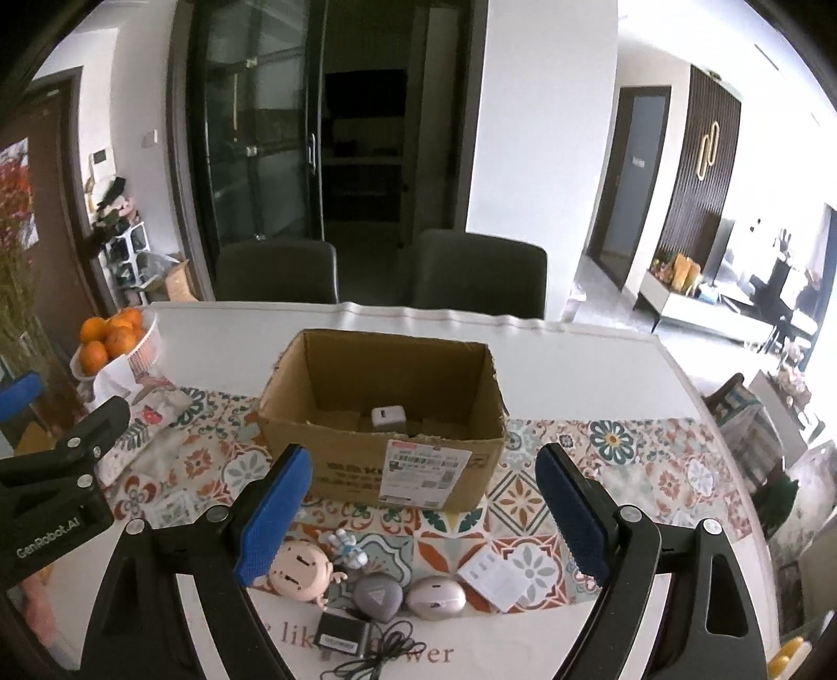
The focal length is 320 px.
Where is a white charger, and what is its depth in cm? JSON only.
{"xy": [388, 419], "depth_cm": 41.3}
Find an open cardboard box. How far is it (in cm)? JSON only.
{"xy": [386, 460], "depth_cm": 29.0}
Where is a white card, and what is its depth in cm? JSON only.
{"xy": [495, 572], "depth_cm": 29.6}
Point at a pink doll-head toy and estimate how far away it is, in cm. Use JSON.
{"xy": [300, 570], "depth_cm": 26.7}
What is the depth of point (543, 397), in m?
0.534
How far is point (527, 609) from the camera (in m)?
0.272
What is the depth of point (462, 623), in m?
0.262
